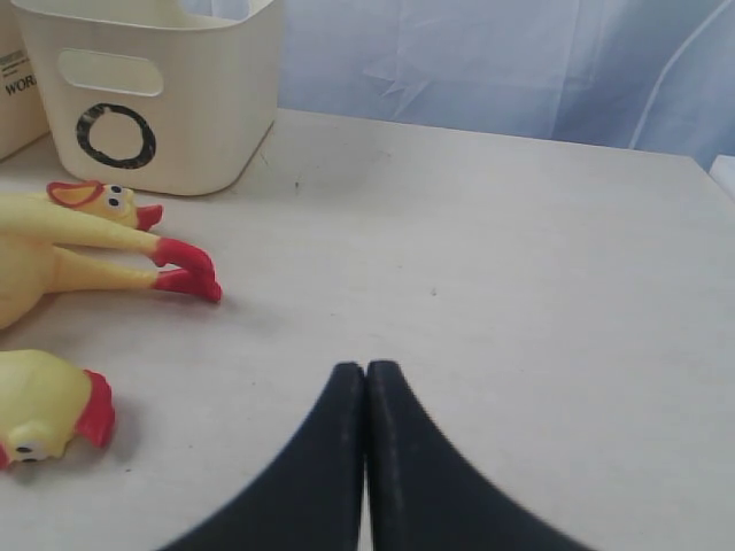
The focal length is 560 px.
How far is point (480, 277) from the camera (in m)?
0.440
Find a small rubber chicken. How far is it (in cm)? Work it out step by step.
Position in the image: (52, 401)
Edge pixels: (57, 358), (57, 457)
Size in the image = 457 - 358 = 99 px
True size ≈ 4.8 cm
Depth = focal length × true size / size in the image = 560 × 4.8 / 99 = 27.2 cm
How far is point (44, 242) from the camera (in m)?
0.361
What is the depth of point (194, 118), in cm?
44.1
